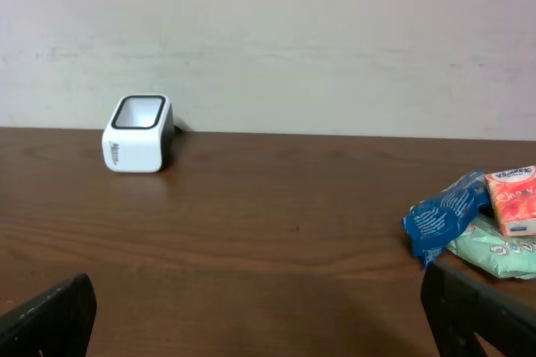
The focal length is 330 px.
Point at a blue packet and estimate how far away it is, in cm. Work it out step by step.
Pixel: (444, 225)
Edges: (432, 197), (464, 230)
Size in pixels = √((464 − 432)² + (230 − 197)²) = 46 px
Physical size ≈ 4.4 cm
Depth = focal length × physical size / size in pixels = 330 × 4.4 / 46 = 31.6 cm
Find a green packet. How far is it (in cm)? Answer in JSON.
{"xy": [508, 249], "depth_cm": 30.2}
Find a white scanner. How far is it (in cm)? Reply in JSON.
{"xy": [137, 134], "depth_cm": 45.6}
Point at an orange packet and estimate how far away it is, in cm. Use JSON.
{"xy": [529, 198], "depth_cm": 32.1}
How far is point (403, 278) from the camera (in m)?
0.312
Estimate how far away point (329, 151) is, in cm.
54.5
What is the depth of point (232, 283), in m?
0.310
